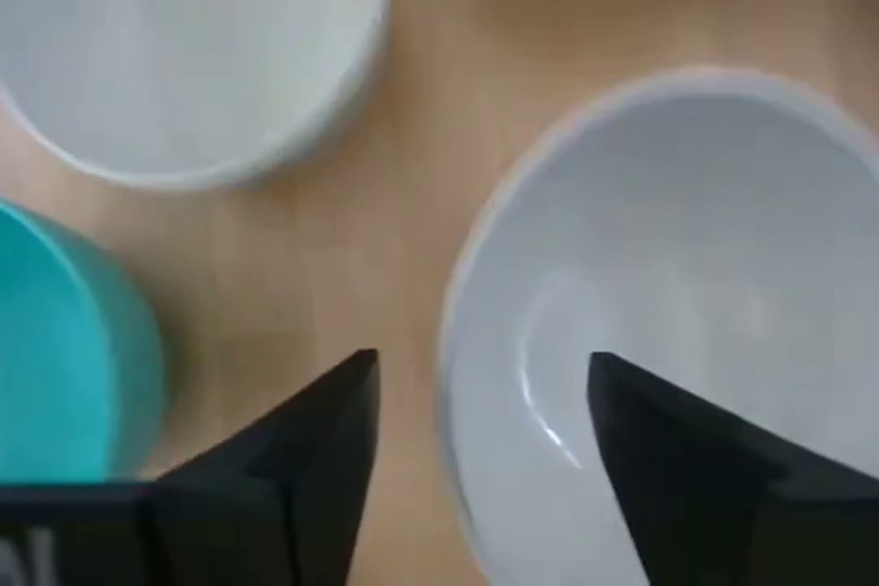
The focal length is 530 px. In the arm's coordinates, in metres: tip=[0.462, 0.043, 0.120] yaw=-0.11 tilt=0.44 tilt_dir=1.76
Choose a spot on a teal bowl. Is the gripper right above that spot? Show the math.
Teal bowl: pixel (43, 363)
Going straight down, the gripper lands at: (502, 357)
Error right in the image ≈ -0.208 m
Error up in the image ≈ -0.007 m
Image right, in the arm's axes = (cos(yaw), sin(yaw)) = (cos(-0.11), sin(-0.11)) = (0.994, -0.110)
Image up, in the arm's axes = (-sin(yaw), cos(yaw)) = (0.110, 0.994)
Move = error right × image right + error up × image up = -0.208 × (0.994, -0.110) + (-0.007) × (0.110, 0.994) = (-0.208, 0.016) m
New position = tip + move = (0.462, 0.043) + (-0.208, 0.016) = (0.254, 0.059) m
Length of the move = √((-0.208)² + 0.016²) = 0.209 m
Lined up (within 0.02 m)? 0.209 ≥ 0.02, so no
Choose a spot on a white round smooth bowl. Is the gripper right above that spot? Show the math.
White round smooth bowl: pixel (176, 91)
Going straight down, the gripper lands at: (502, 357)
Error right in the image ≈ -0.138 m
Error up in the image ≈ 0.111 m
Image right, in the arm's axes = (cos(yaw), sin(yaw)) = (cos(-0.11), sin(-0.11)) = (0.994, -0.110)
Image up, in the arm's axes = (-sin(yaw), cos(yaw)) = (0.110, 0.994)
Move = error right × image right + error up × image up = -0.138 × (0.994, -0.110) + 0.111 × (0.110, 0.994) = (-0.125, 0.126) m
New position = tip + move = (0.462, 0.043) + (-0.125, 0.126) = (0.337, 0.169) m
Length of the move = √((-0.125)² + 0.126²) = 0.177 m
Lined up (within 0.02 m)? 0.177 ≥ 0.02, so no
